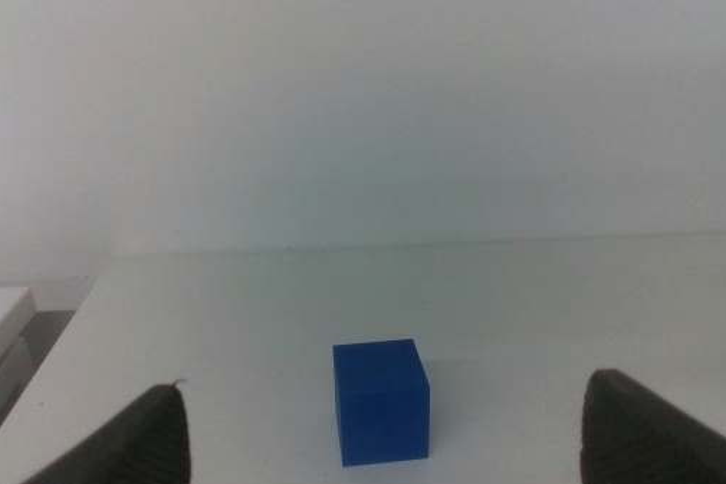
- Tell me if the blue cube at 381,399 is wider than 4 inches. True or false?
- False.
